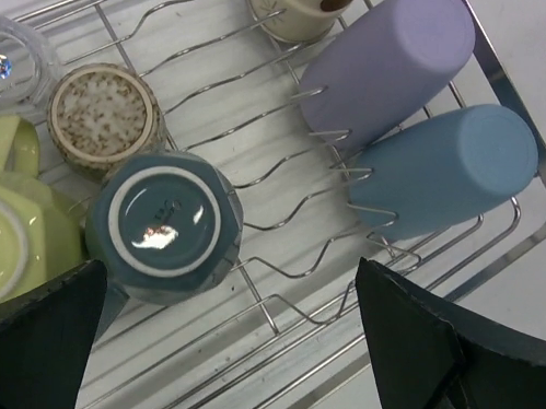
Q: The speckled cup near (104, 114) is the destination. Which way should the dish rack near (192, 382) be pushed: left or right?
A: left
Q: Given the location of the speckled cup near (104, 114), what camera-frame translation (left/right, up/down, forward/back) would bring the teal cup near (164, 221) to it? [mm]
A: 50 left, 63 up, 70 forward
Q: With respect to the camera, is the teal cup near (164, 221) moved farther or closer when it's brought to the dish rack near (192, 382)?
A: farther
Q: Image-space vertical direction of the teal cup near (164, 221) relative to the dish rack near (192, 382): up or down?
A: up
